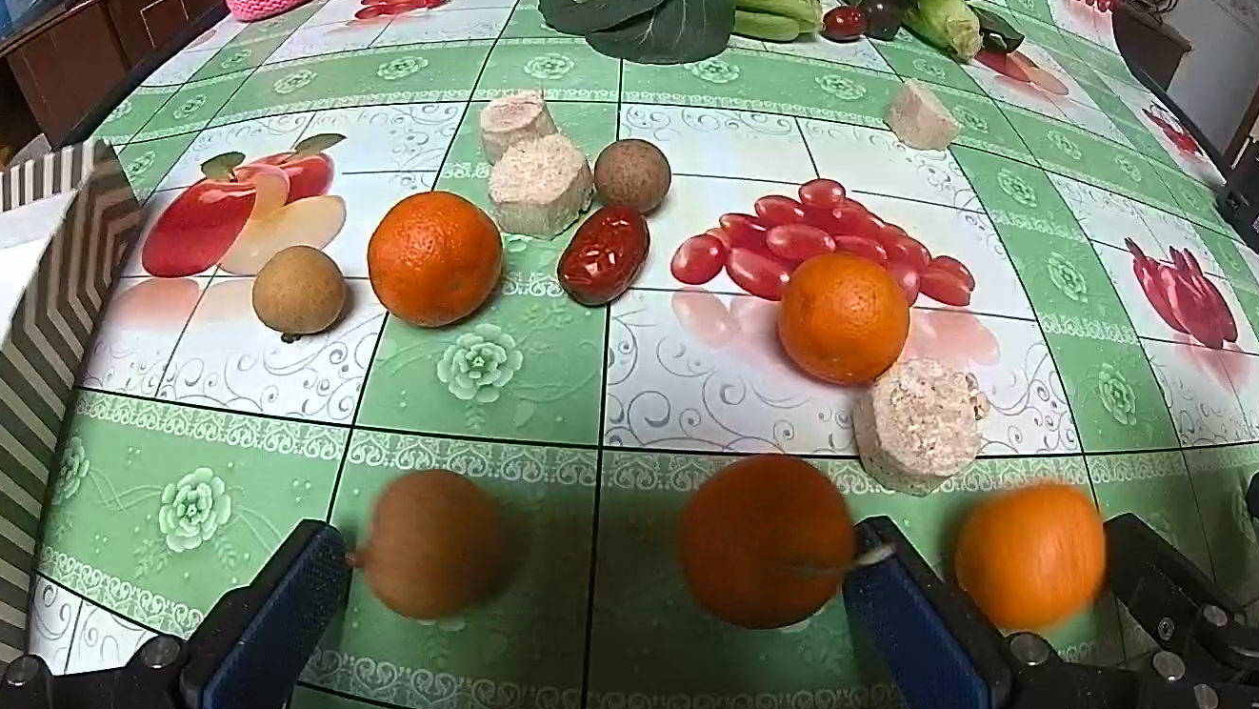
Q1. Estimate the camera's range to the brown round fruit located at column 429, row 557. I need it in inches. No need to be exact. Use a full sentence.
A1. The brown round fruit located at column 429, row 557 appears at a camera distance of 4 in.

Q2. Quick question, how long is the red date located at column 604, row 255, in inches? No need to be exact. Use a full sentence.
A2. Physically, the red date located at column 604, row 255 is about 1 in in length.

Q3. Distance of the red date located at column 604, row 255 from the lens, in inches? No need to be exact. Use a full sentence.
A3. Along the camera's viewing axis, the red date located at column 604, row 255 is 5 in out.

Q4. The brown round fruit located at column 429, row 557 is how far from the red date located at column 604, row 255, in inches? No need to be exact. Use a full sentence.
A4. distance from the red date located at column 604, row 255 to the brown round fruit located at column 429, row 557 is roughly 3 in

